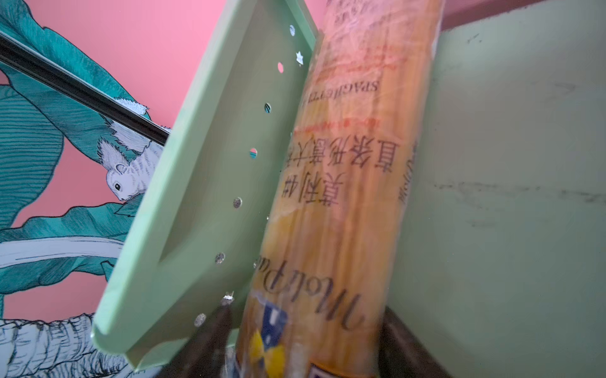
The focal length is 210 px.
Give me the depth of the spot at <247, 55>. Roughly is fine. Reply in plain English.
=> The z-distance from the camera to the spot at <247, 55> is 4 inches.
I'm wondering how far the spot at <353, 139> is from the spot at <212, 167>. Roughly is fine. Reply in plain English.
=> The distance of the spot at <212, 167> from the spot at <353, 139> is about 3 inches.
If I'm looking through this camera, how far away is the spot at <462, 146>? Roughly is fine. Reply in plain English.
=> The spot at <462, 146> has a depth from the camera of 4 inches.
